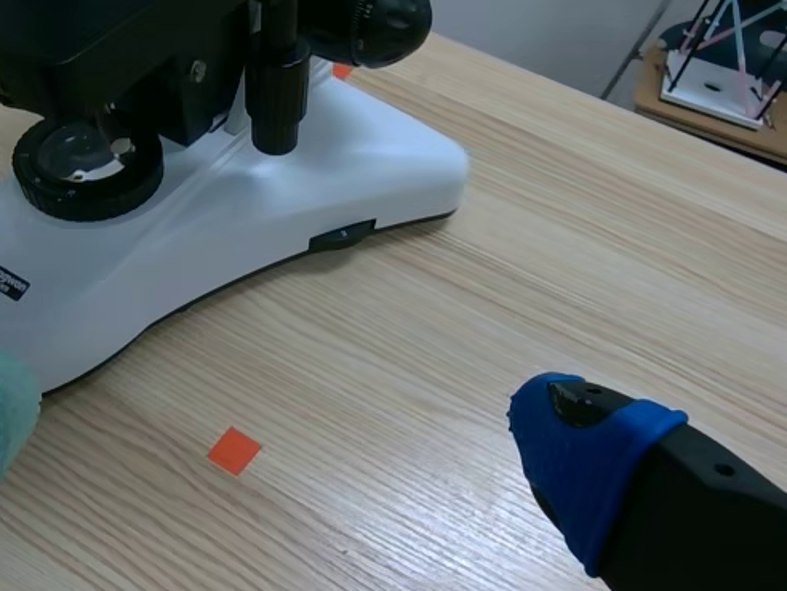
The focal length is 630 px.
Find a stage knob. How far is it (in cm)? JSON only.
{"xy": [277, 92], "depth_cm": 25.5}
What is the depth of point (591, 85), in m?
1.299
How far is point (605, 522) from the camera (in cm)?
9.2
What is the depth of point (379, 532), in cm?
28.7
